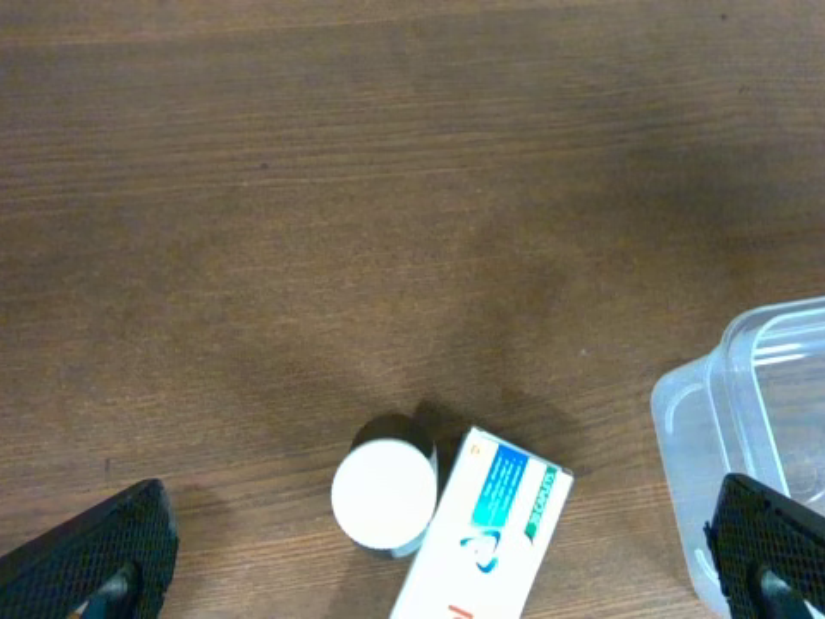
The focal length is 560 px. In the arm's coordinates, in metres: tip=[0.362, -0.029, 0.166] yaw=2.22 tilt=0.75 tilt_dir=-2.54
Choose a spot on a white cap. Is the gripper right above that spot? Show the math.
White cap: at (384, 482)
Where the gripper would land: (435, 496)
Gap right in the image ~ -0.015 m
Gap up in the image ~ 0.004 m
Image right, in the arm's axes = (cos(yaw), sin(yaw)) = (cos(2.22), sin(2.22)) = (-0.605, 0.797)
Image up, in the arm's axes = (-sin(yaw), cos(yaw)) = (-0.797, -0.605)
Move = gap right * image right + gap up * image up = -0.015 * (-0.605, 0.797) + 0.004 * (-0.797, -0.605) = (0.006, -0.014) m
New position = tip + move = (0.362, -0.029) + (0.006, -0.014) = (0.368, -0.043) m
Length of the move = sqrt(0.006**2 + (-0.014)**2) = 0.015 m
Lined up (within 0.02 m)? 0.015 < 0.02, so yes
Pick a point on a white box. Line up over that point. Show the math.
White box: at (490, 530)
Where the gripper would land: (435, 496)
Gap right in the image ~ 0.024 m
Gap up in the image ~ -0.016 m
Image right, in the arm's axes = (cos(yaw), sin(yaw)) = (cos(2.22), sin(2.22)) = (-0.605, 0.797)
Image up, in the arm's axes = (-sin(yaw), cos(yaw)) = (-0.797, -0.605)
Move = gap right * image right + gap up * image up = 0.024 * (-0.605, 0.797) + (-0.016) * (-0.797, -0.605) = (-0.002, 0.029) m
New position = tip + move = (0.362, -0.029) + (-0.002, 0.029) = (0.360, 0.000) m
Length of the move = sqrt((-0.002)**2 + 0.029**2) = 0.029 m
Already lined up (within 0.02 m)? 0.029 >= 0.02, so no
